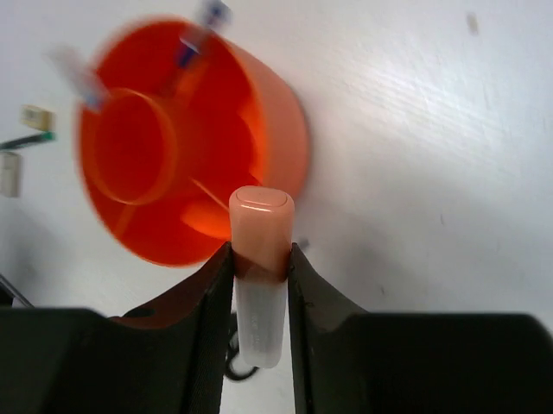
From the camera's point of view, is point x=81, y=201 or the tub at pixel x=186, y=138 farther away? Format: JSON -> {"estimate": "point x=81, y=201"}
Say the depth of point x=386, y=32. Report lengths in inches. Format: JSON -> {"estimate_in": 9.0}
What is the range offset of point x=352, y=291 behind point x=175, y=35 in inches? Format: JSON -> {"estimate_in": 2.5}
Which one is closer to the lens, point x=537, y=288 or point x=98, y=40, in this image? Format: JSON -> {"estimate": "point x=537, y=288"}
